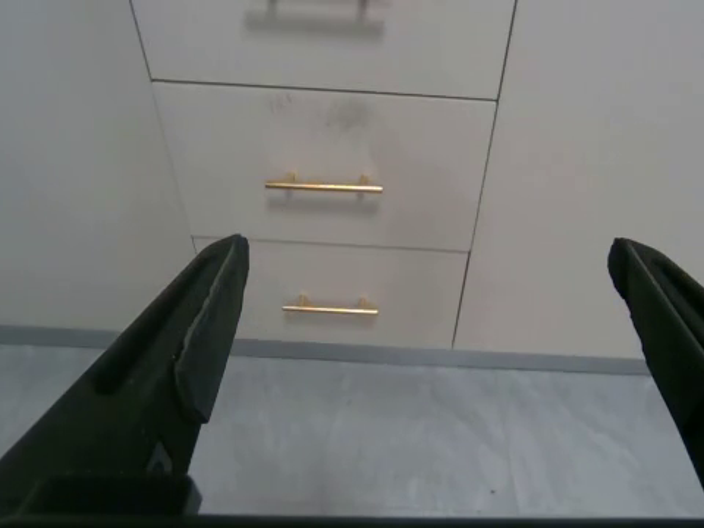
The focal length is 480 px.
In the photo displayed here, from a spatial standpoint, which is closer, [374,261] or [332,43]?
[332,43]

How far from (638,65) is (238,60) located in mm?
467

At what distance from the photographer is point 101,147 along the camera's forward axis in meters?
0.65

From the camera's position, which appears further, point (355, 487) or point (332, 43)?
point (355, 487)

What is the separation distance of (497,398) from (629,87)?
563 mm

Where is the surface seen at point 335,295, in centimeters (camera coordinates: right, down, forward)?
(-2.6, 5.3, 81.3)

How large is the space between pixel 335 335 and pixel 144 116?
0.47 m

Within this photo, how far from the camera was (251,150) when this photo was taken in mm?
636

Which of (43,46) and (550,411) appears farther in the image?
(550,411)

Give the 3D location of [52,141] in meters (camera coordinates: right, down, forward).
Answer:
(-0.387, -0.160, 0.654)

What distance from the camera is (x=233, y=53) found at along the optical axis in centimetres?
55.4

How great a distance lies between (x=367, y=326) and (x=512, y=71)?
49.3 cm

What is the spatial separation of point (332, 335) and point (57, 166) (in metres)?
0.49

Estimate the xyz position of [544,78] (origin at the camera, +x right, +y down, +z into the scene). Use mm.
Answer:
(231, -222, 547)

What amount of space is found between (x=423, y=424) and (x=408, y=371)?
0.356ft

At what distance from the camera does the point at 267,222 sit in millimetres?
714

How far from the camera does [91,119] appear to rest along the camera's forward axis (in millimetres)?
625

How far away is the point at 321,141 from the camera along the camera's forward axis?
2.037ft

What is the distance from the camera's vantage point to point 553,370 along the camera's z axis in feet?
2.97

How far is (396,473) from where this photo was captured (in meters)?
0.78

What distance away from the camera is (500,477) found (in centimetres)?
76.2
